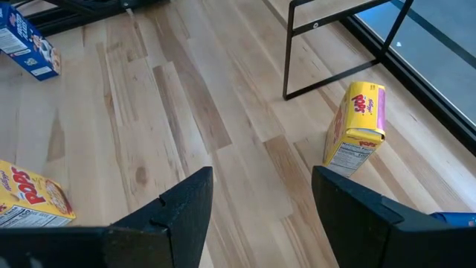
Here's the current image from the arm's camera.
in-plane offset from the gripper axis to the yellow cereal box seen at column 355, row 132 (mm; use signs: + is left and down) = [-109, 33]
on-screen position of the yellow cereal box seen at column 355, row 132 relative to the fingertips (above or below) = above
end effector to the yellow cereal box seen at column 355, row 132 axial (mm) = 144
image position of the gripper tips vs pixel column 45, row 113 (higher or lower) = lower
